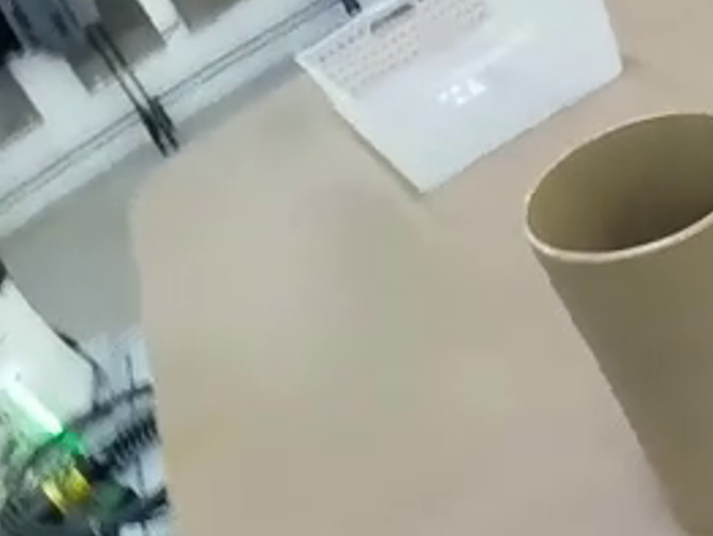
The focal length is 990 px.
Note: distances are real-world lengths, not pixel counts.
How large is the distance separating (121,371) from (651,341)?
2.736 ft

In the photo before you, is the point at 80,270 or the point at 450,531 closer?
the point at 450,531

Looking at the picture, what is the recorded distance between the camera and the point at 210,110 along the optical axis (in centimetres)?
408.3

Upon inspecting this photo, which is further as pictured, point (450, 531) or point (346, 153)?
point (346, 153)

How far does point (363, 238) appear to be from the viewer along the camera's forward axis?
2.439 ft

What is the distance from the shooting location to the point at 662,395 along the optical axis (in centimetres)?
33.2

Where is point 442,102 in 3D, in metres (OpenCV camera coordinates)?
(0.063, -0.122, 0.718)

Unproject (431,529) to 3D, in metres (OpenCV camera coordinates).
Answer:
(0.037, 0.126, 0.466)

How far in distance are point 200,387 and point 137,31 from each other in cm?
345.6

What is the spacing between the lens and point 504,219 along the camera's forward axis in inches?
26.25

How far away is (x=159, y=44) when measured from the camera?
392.0 centimetres

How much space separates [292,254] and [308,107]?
30.4 centimetres

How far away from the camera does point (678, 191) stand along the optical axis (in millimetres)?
364

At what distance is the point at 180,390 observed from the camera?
0.686 metres

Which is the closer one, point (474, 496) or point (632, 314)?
point (632, 314)

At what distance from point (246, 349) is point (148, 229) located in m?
0.327

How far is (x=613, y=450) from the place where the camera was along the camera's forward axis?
450mm

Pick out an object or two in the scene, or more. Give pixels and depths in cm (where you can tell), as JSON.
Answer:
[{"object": "tall tapered kraft-brown paper cup", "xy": [668, 327], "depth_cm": 30.8}, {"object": "shallow white plastic mesh-sided basket", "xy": [469, 80]}, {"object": "beige table", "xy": [395, 485], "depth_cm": 50.5}]
